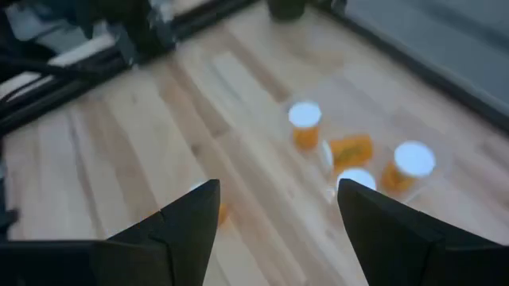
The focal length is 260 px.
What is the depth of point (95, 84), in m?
0.568
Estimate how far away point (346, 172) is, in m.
0.315
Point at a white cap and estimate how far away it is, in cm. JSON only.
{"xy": [414, 156], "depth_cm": 31.2}
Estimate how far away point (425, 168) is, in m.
0.303
